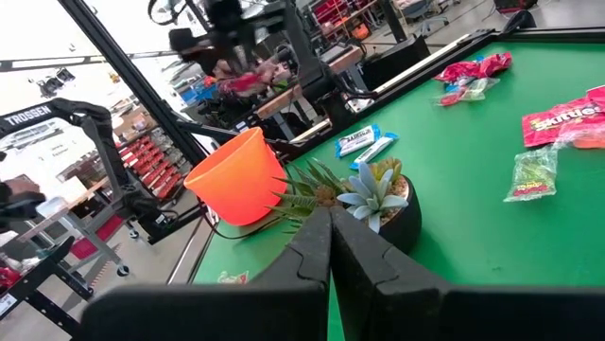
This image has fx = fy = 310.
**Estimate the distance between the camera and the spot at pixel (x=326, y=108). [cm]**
about 75 cm

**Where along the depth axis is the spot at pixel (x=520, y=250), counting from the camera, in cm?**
about 26 cm

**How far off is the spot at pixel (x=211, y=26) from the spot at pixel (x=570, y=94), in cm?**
about 51 cm

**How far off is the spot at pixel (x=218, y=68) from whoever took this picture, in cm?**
about 51 cm

